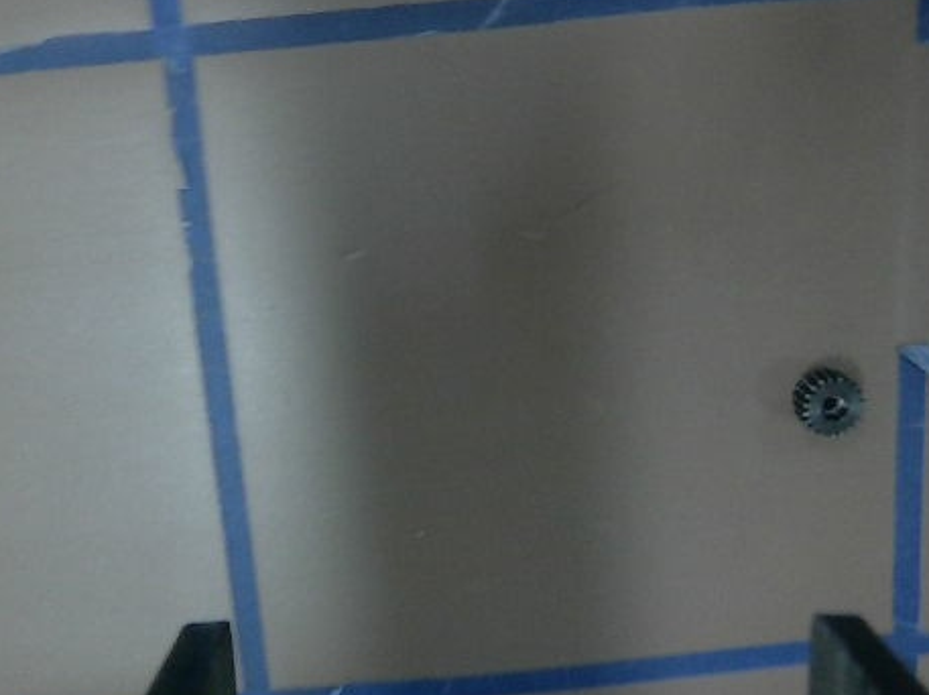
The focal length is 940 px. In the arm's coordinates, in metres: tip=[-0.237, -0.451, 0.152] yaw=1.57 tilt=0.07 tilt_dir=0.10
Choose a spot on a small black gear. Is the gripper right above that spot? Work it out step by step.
Small black gear: at (828, 397)
Spot straight below the gripper: (477, 374)
Error right in the picture ≈ 0.121 m
Error up in the picture ≈ -0.010 m
Picture right, in the arm's axes = (cos(yaw), sin(yaw)) = (cos(1.57), sin(1.57)) = (0.001, 1.000)
Picture up, in the arm's axes = (-sin(yaw), cos(yaw)) = (-1.000, 0.001)
Move = error right · picture right + error up · picture up = 0.121 · (0.001, 1.000) + (-0.010) · (-1.000, 0.001) = (0.010, 0.121) m
Target = tip + move = (-0.237, -0.451) + (0.010, 0.121) = (-0.227, -0.330) m
Length of the move = √(0.010² + 0.121²) = 0.121 m
Lined up (within 0.02 m)? 0.121 ≥ 0.02, so no
